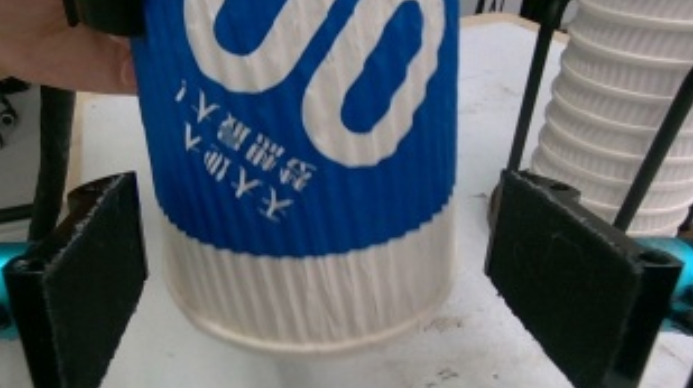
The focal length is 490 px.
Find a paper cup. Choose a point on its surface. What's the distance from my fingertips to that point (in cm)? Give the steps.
Where the fingertips would meet: pixel (316, 256), depth ≈ 11.2 cm
Paper cup: pixel (297, 57), depth ≈ 7.3 cm
Ahead = object depth − fingertip depth = 7.3 − 11.2 = -3.9 cm
Right of the fingertips ≈ -0.6 cm
Down from the fingertips ≈ -3.2 cm
Total distance = √(ahead² + right² + down²) = √((-3.9)² + (-0.6)² + (-3.2)²) = 5.1 cm
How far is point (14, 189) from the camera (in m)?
1.566
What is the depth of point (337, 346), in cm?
9.4
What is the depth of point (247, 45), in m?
0.073
